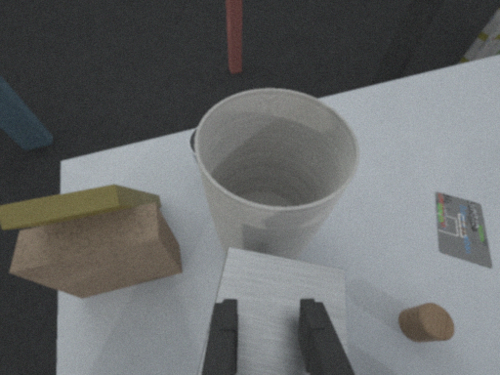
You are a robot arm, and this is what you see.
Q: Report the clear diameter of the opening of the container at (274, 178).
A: Roughly 10.5 centimetres
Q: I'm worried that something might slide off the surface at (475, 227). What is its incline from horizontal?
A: Roughly 0 deg
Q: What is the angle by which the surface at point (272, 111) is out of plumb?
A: Roughly 0 deg
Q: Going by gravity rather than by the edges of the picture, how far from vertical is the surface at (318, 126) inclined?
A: Roughly 0 deg
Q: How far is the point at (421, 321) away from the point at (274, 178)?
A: Roughly 18.4 centimetres
